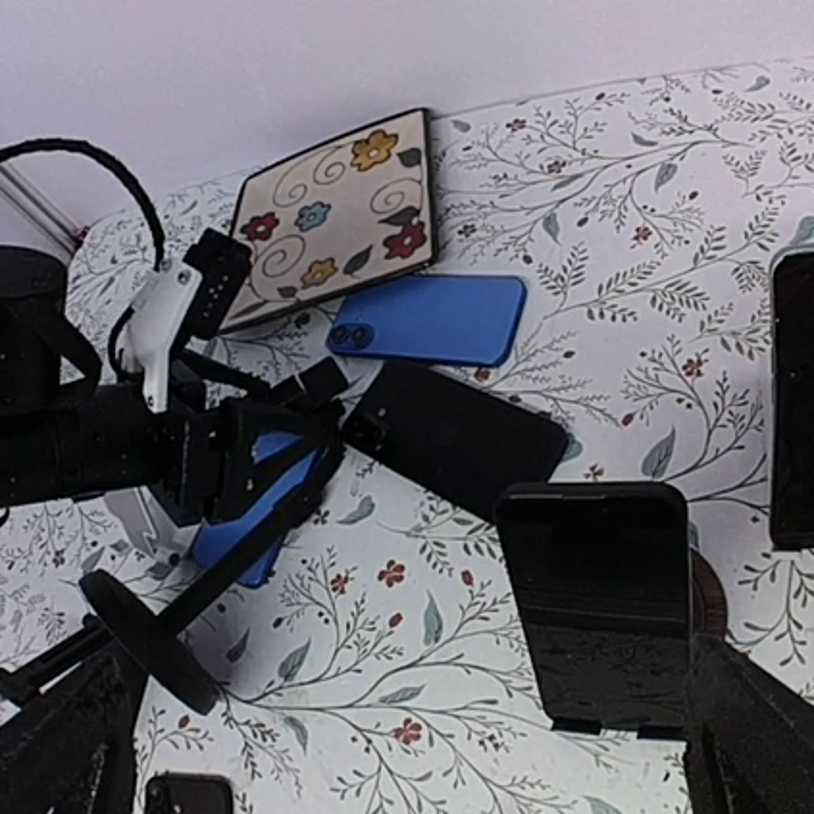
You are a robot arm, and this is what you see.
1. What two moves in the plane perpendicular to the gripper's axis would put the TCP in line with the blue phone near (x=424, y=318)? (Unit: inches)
right: 0.7 in, then down: 3.4 in
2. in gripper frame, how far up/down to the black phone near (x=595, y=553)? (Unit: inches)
down: 2.8 in
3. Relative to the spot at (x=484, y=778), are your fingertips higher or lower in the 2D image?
higher
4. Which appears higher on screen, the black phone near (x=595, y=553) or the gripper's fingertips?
the black phone near (x=595, y=553)
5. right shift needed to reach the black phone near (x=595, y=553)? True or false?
true
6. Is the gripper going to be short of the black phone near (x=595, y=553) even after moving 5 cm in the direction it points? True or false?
true
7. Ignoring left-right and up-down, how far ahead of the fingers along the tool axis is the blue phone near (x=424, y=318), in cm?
approximately 37.2 cm
